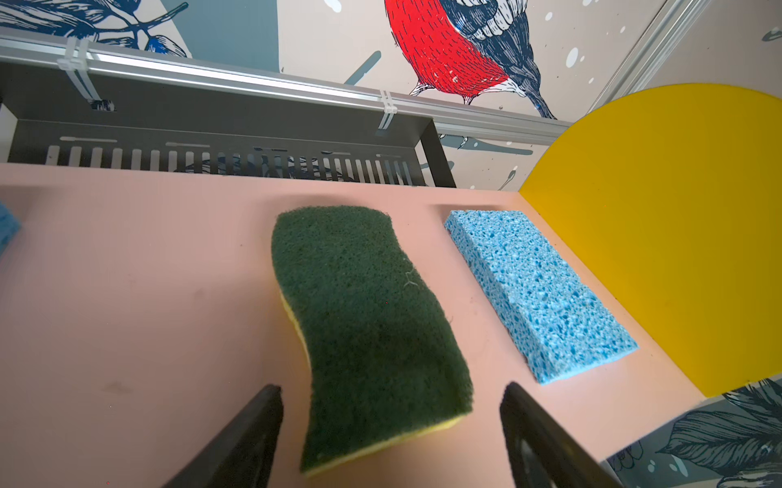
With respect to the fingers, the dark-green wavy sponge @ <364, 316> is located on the left.
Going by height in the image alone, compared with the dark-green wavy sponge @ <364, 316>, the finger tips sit lower.
